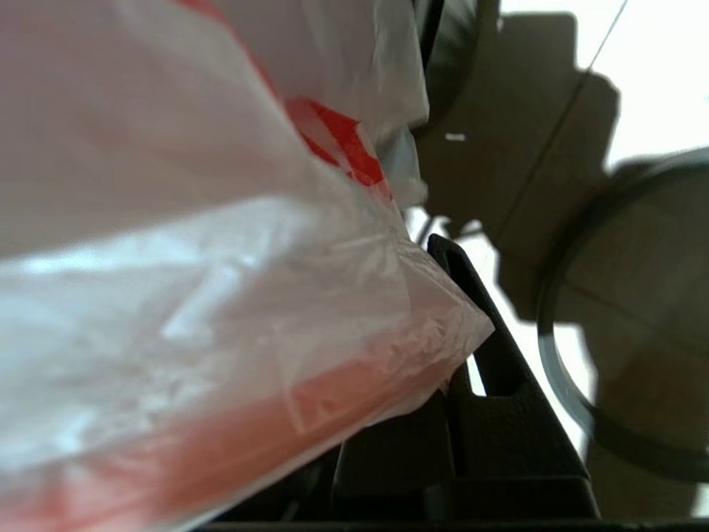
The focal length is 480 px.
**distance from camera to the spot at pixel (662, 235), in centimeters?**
About 31.1 cm.

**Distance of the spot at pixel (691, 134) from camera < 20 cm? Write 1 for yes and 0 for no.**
0

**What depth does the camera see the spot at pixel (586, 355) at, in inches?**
About 14.2 in.

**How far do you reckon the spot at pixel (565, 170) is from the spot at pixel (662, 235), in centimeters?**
About 7.8 cm.

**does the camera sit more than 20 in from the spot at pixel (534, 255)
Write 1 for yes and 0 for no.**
0

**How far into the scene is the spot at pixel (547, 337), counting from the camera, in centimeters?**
About 36.9 cm.

